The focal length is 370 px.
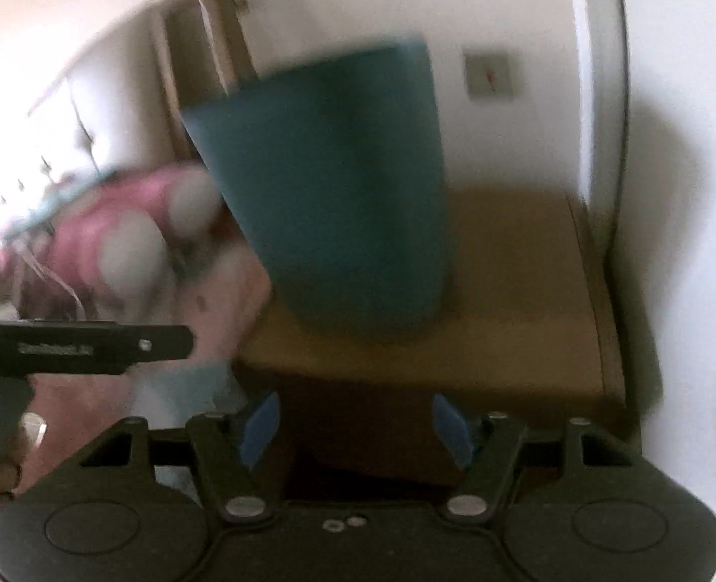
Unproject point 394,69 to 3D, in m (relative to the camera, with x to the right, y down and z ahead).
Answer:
(0.026, -0.156, 0.226)

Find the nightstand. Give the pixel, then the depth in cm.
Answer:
[517, 331], 37.6 cm

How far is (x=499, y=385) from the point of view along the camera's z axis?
13.43 inches

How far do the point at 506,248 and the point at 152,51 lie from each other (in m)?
0.657

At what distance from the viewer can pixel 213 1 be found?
0.402m

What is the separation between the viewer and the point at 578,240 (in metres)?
0.453

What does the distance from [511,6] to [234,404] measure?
695 mm

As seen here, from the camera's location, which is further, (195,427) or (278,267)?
(278,267)

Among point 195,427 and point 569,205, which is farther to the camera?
point 569,205

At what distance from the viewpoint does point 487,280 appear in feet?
1.443

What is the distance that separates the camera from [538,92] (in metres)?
0.457

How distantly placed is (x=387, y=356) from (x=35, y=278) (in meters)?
0.520

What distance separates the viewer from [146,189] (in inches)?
20.22

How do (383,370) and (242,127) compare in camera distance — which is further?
(383,370)

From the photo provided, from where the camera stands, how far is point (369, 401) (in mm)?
433

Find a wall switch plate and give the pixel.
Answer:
(490,76)

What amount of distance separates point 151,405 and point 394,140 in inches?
16.62

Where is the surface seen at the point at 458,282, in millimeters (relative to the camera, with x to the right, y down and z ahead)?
(125, -11, 452)

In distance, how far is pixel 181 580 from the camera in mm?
34
